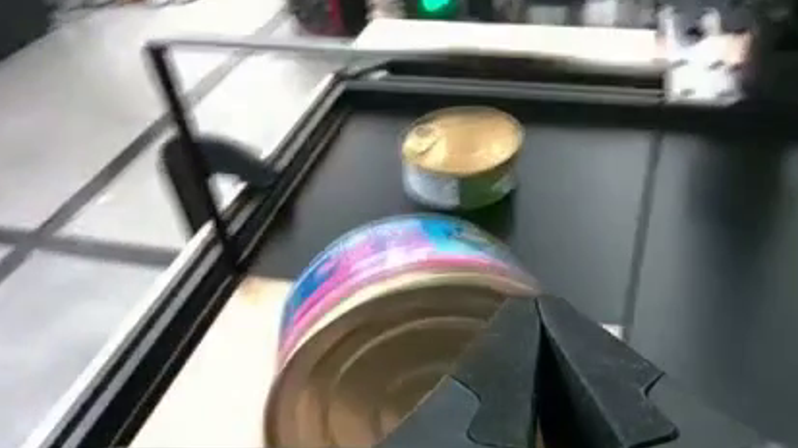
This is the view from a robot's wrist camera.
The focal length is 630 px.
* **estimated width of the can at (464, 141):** 78 mm
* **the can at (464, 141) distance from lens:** 449 mm
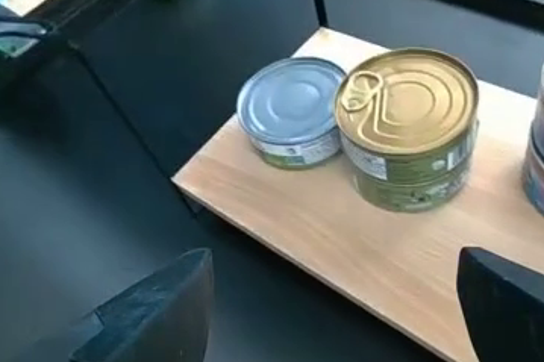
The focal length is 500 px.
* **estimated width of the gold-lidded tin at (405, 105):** 79 mm
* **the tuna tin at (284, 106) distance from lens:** 355 mm
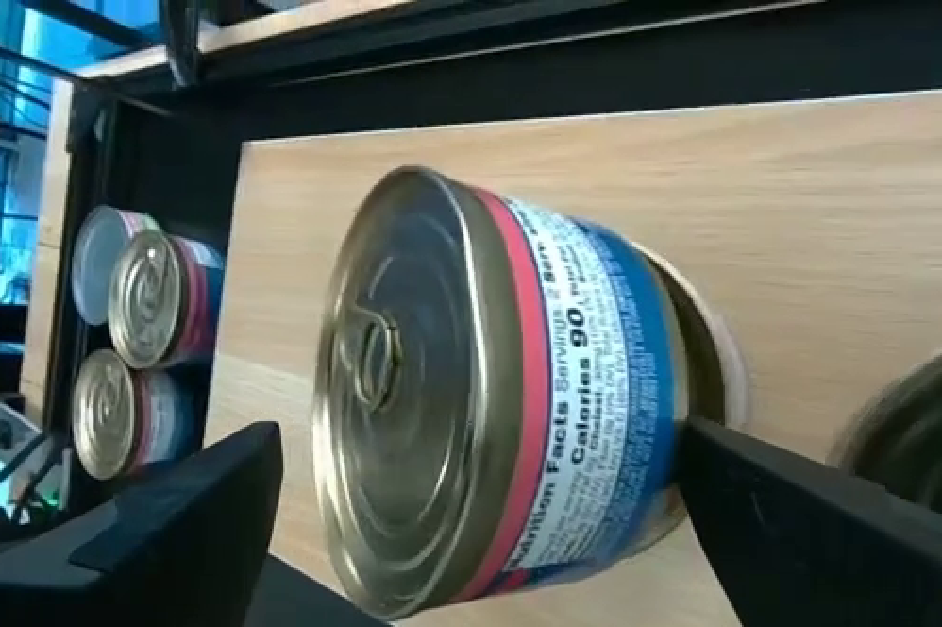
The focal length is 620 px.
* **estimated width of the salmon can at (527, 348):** 78 mm
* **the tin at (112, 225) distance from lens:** 428 mm
